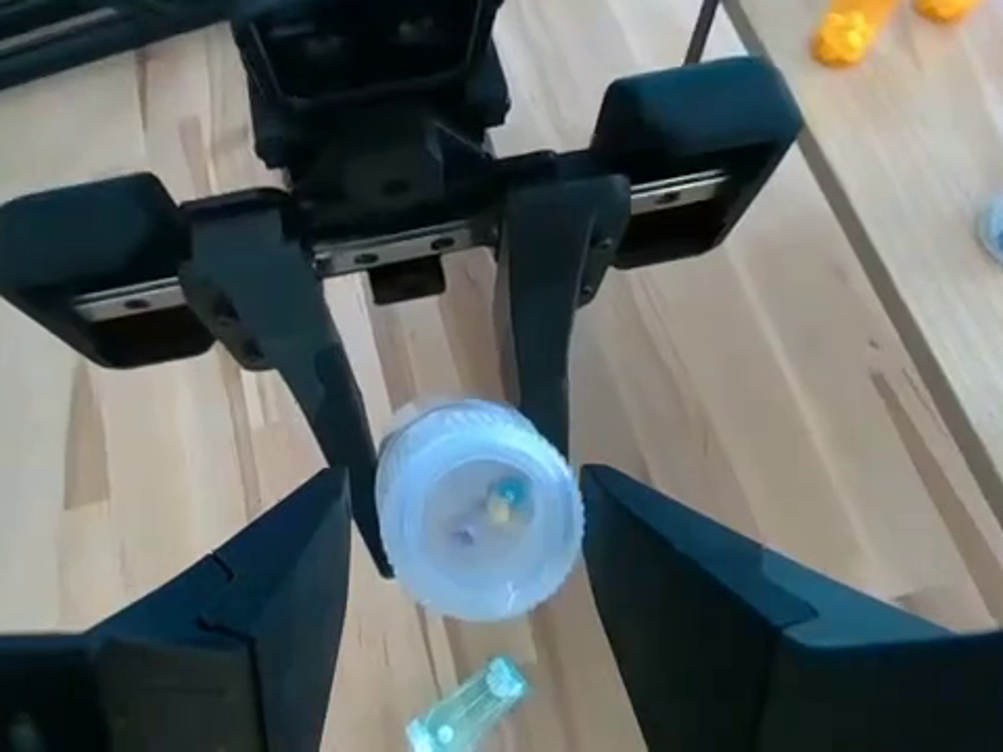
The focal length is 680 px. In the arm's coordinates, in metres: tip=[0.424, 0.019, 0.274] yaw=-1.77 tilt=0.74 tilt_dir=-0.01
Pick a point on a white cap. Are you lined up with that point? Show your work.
White cap: at (479, 512)
Where the gripper would land, going straight down: (475, 491)
Gap right in the picture ≈ 0.001 m
Gap up in the picture ≈ -0.004 m
Picture right, in the arm's axes = (cos(yaw), sin(yaw)) = (cos(-1.77), sin(-1.77)) = (-0.198, -0.980)
Picture up, in the arm's axes = (-sin(yaw), cos(yaw)) = (0.980, -0.198)
Move = gap right * picture right + gap up * picture up = 0.001 * (-0.198, -0.980) + (-0.004) * (0.980, -0.198) = (-0.004, 0.000) m
Target = tip + move = (0.424, 0.019) + (-0.004, 0.000) = (0.420, 0.019) m
Distance to move = sqrt((-0.004)^2 + 0.000^2) = 0.004 m
Lined up (within 0.02 m)? 0.004 < 0.02, so yes
